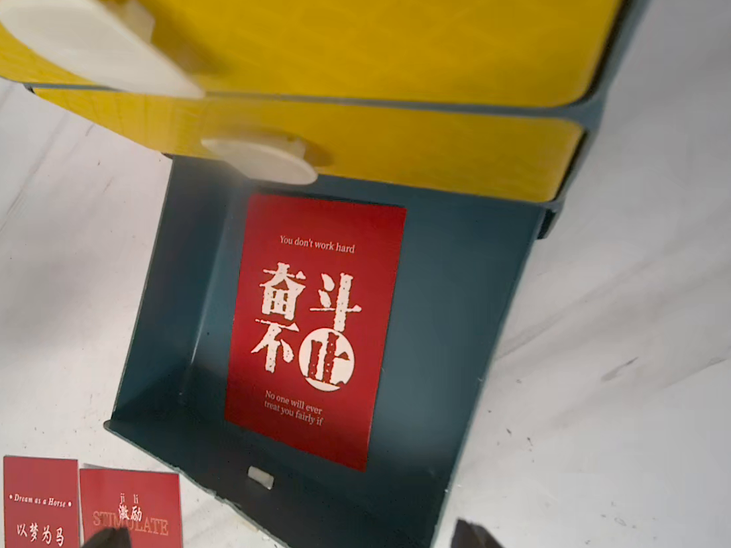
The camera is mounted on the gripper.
farther-by point x=574, y=336 vs point x=202, y=8: 15.4 cm
point x=545, y=8 z-depth: 7.1 cm
closer to viewer point x=197, y=522 vs point x=301, y=74: Point x=301, y=74
which nearer point x=228, y=69 or point x=627, y=21: Point x=627, y=21
point x=202, y=8 ↔ point x=545, y=8 distance: 5.7 cm
distance from point x=228, y=69 to point x=197, y=522: 28.4 cm
